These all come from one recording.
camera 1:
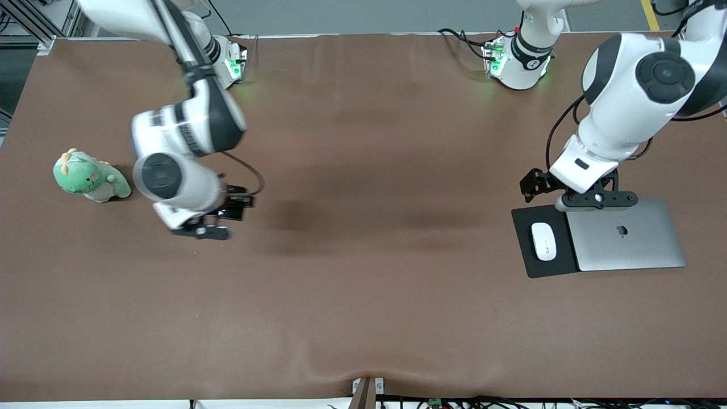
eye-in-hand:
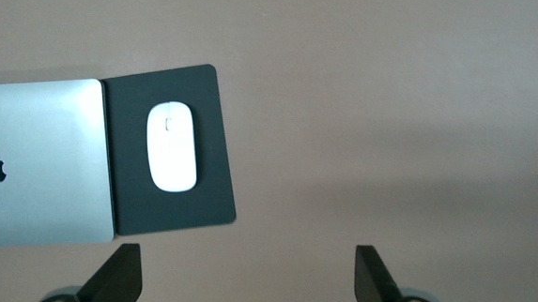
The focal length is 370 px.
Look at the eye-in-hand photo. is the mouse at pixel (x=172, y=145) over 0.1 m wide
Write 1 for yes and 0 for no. 0
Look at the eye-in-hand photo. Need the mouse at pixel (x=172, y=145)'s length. roughly 0.114 m
